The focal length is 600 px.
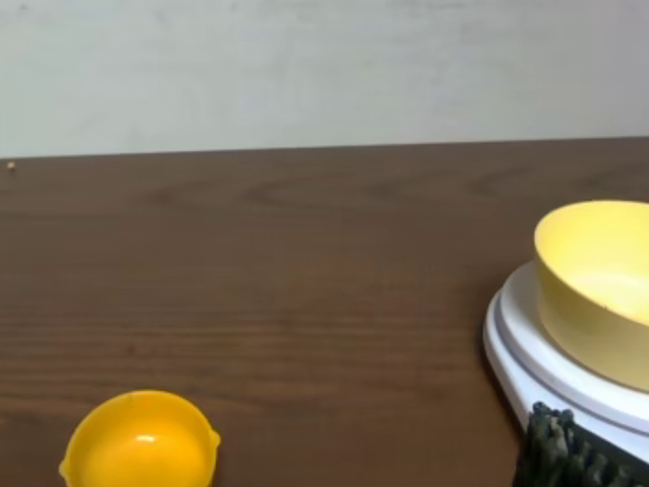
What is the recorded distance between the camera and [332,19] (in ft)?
1.819

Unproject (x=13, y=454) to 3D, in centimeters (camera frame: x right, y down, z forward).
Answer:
(-15.3, 10.4, 27.6)

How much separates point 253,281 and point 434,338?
12.5 cm

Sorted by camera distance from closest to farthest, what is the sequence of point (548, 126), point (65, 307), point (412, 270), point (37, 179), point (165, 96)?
point (65, 307) < point (412, 270) < point (37, 179) < point (165, 96) < point (548, 126)

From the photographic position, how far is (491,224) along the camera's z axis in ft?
1.662

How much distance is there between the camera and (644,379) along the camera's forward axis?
0.294 metres

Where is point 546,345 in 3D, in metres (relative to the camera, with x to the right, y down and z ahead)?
(0.112, 0.052, 0.324)

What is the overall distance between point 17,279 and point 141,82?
236 millimetres

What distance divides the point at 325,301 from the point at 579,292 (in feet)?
0.536

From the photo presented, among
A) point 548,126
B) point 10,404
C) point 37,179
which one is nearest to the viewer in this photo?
point 10,404

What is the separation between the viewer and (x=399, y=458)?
30.1 cm

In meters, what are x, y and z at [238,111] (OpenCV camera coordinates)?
(-0.085, -0.129, 0.580)

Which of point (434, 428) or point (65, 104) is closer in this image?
point (434, 428)

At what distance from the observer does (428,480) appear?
0.292 metres

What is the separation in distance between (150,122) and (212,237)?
0.578ft

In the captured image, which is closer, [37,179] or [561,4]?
[37,179]

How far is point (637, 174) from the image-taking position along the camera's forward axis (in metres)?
0.603

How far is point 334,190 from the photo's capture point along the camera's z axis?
1.764ft

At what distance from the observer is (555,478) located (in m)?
0.094

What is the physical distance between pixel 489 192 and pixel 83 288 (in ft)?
1.163

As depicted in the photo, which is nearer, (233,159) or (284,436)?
(284,436)

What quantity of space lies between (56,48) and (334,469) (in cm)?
43.8

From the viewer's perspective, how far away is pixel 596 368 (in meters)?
0.305
